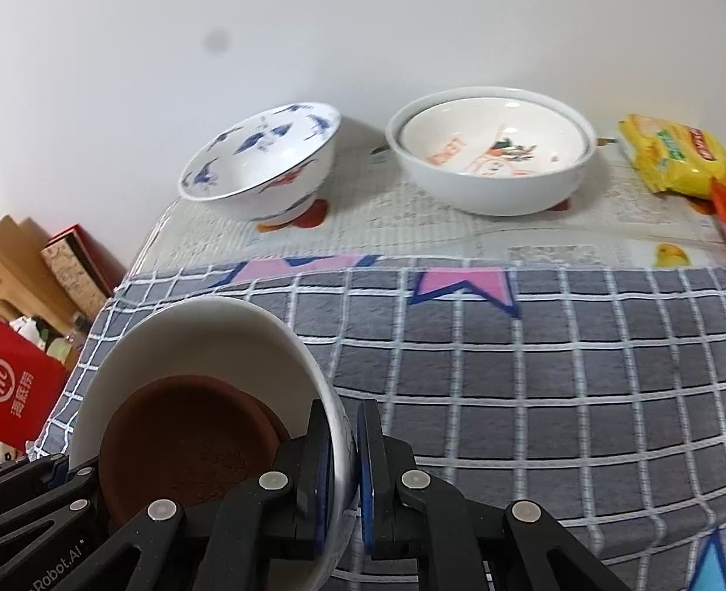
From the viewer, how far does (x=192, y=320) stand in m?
0.130

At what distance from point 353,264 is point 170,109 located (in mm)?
360

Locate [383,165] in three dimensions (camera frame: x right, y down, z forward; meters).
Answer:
(0.025, -0.152, 0.401)

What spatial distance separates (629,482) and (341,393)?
200 millimetres

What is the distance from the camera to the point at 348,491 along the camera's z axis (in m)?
0.082

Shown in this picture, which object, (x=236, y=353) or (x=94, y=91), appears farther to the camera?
(x=94, y=91)

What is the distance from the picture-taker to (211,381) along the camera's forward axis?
0.112 meters

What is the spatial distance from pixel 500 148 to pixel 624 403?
0.934 feet

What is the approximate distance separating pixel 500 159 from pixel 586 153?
0.349 feet

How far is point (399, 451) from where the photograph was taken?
90 millimetres

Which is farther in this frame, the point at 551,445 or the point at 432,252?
the point at 432,252

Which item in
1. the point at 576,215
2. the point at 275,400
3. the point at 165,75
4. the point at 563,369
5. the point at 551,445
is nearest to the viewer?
the point at 275,400

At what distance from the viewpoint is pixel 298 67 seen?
356mm

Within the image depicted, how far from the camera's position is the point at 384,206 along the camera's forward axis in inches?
13.73

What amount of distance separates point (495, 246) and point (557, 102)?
0.195 meters

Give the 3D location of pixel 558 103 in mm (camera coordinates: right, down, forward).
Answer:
(206, -204, 297)

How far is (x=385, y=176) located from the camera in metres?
0.386

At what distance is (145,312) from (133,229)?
1.118ft

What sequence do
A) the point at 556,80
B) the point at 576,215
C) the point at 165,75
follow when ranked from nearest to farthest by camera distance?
the point at 576,215, the point at 556,80, the point at 165,75

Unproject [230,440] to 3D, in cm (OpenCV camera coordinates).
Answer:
(-4.6, 5.1, 11.2)

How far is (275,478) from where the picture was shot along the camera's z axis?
0.248 ft

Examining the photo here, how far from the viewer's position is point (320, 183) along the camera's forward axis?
1.109 feet

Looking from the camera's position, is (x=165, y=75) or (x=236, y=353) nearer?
(x=236, y=353)
